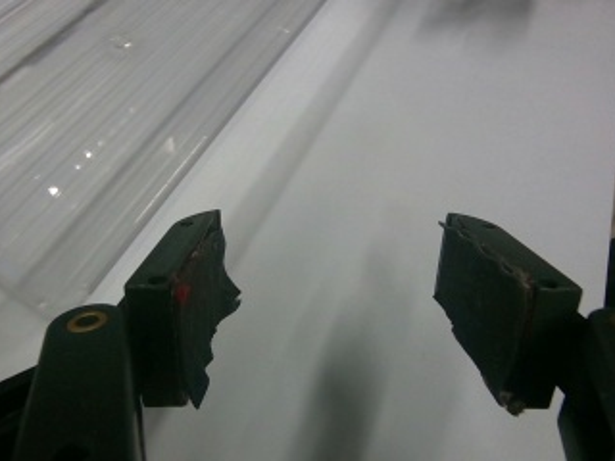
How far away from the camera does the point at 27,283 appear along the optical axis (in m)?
0.146

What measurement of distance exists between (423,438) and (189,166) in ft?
0.432

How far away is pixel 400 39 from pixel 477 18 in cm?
5.0

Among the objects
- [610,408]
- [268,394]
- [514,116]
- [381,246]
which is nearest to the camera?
[610,408]

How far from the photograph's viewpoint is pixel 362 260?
0.154 m

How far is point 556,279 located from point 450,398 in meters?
0.073

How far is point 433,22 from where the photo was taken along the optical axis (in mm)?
230

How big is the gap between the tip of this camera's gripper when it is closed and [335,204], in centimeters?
5.5

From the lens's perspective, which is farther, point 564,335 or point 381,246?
point 381,246

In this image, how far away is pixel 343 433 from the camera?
12.5cm

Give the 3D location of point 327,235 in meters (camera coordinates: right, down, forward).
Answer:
(0.008, 0.002, 0.159)

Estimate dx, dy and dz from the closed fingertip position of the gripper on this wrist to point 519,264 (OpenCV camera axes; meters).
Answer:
(0.033, 0.004, -0.034)

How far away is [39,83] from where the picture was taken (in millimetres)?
196

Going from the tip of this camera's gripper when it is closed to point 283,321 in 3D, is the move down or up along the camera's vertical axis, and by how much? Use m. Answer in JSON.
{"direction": "down", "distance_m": 0.029}

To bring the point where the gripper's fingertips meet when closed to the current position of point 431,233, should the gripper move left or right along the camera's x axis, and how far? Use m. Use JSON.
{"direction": "right", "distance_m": 0.041}

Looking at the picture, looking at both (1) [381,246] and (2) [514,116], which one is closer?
(1) [381,246]

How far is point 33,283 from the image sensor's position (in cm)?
14.6

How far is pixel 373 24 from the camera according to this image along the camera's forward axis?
22.7 centimetres

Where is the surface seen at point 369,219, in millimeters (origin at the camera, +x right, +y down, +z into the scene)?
(24, -4, 163)

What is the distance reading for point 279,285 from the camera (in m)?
0.148

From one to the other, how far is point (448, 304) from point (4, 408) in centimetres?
8.6

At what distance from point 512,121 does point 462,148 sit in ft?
0.104

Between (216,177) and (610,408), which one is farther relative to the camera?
(216,177)

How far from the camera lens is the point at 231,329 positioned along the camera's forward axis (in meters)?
0.139

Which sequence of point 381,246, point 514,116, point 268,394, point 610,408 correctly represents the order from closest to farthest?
point 610,408 < point 268,394 < point 381,246 < point 514,116

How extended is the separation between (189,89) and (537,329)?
178 millimetres

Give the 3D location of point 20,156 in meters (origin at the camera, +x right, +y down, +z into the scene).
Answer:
(-0.124, -0.032, 0.174)
